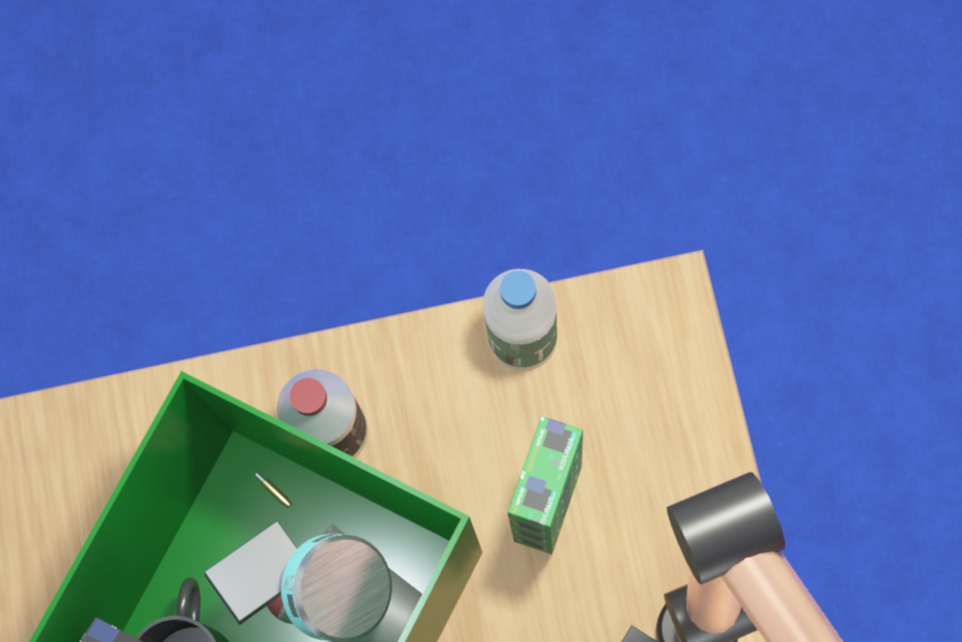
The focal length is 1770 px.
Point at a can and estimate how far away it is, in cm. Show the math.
Location: (337, 588)
Edge pixels: (281, 587), (391, 587)
Size in pixels = 391 - 281 = 110 px
Real size ≈ 8.9 cm
Distance from the camera = focal length × real size / size in pixels = 1770 × 8.9 / 110 = 143.2 cm
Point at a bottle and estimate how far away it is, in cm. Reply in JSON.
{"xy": [324, 410], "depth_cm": 149.0}
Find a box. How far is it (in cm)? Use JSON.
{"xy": [546, 485], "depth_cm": 142.5}
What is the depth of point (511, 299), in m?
1.472
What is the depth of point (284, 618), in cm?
147.2
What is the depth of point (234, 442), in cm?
162.3
